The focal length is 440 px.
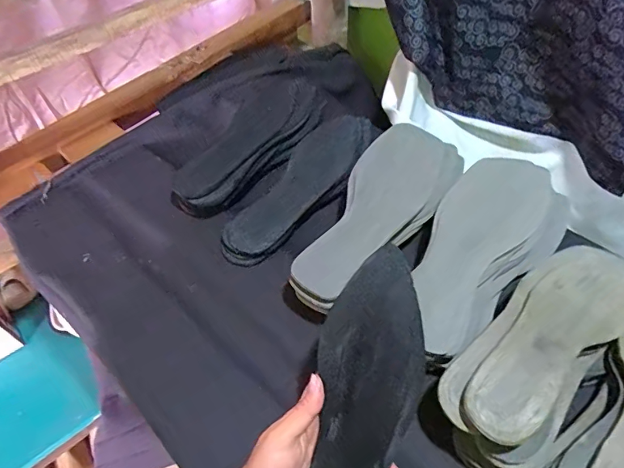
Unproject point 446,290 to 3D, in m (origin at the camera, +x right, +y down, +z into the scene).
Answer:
(0.126, 0.054, 0.418)

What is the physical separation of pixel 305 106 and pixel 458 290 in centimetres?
33.8

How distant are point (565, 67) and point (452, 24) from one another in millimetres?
160

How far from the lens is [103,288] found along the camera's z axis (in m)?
0.518

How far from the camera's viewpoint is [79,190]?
60.1 centimetres

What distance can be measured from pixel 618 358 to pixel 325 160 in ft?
1.270

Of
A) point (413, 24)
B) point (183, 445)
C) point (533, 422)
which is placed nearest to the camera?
point (533, 422)

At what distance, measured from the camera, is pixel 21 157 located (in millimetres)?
647

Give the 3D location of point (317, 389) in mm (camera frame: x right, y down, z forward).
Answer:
(4, 120, 340)

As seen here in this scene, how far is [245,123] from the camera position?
60.5 cm

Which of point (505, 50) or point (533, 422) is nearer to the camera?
point (533, 422)

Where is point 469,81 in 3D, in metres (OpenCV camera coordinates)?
(0.241, -0.233, 0.689)

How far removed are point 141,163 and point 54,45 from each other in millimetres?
193

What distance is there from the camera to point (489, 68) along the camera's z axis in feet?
2.211

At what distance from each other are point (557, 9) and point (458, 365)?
1.622 ft

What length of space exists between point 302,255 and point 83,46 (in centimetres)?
33.5

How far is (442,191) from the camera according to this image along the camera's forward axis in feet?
1.621

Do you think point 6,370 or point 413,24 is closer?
point 413,24

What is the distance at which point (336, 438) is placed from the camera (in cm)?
33.9

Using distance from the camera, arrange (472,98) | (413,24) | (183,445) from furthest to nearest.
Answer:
(472,98)
(413,24)
(183,445)

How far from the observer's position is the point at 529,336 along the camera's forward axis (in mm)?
369

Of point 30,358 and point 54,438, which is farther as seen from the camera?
point 30,358

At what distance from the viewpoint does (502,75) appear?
676mm
